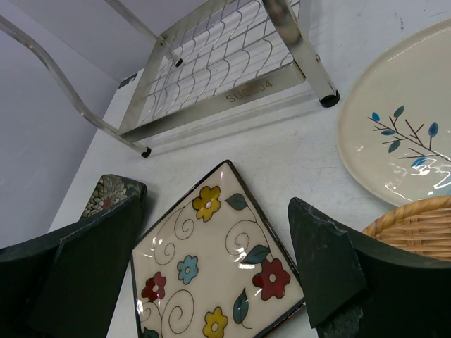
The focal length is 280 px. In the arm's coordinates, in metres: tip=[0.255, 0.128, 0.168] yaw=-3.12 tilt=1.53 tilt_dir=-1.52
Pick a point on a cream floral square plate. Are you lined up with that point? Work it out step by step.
Cream floral square plate: at (215, 274)
Where the gripper would land if lowered straight down: (322, 269)
Gap right in the image ≈ -0.123 m
Gap up in the image ≈ 0.019 m
Image right, in the arm's axes = (cos(yaw), sin(yaw)) = (cos(-3.12), sin(-3.12)) = (-1.000, -0.022)
Image up, in the arm's axes = (-sin(yaw), cos(yaw)) = (0.022, -1.000)
Move = gap right × image right + gap up × image up = -0.123 × (-1.000, -0.022) + 0.019 × (0.022, -1.000) = (0.123, -0.016) m
New position = tip + move = (0.255, 0.128) + (0.123, -0.016) = (0.378, 0.112) m
Distance to move = √(0.123² + (-0.016)²) = 0.124 m
Lined up (within 0.02 m)? 0.124 ≥ 0.02, so no
